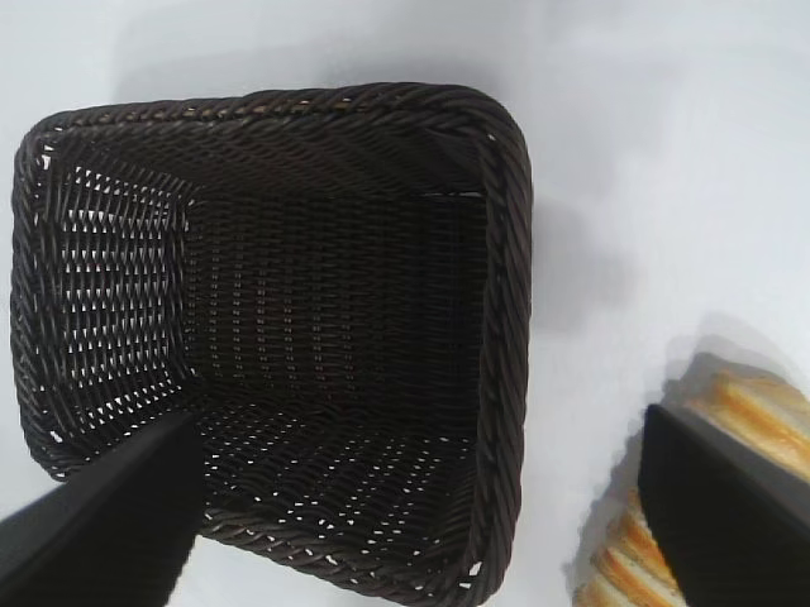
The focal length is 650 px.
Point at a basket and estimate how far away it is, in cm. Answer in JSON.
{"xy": [294, 268], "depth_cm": 40.1}
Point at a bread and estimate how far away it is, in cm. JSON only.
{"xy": [763, 411], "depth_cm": 27.4}
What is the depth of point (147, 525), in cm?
10.1
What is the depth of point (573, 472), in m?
0.338
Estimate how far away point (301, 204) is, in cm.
39.9
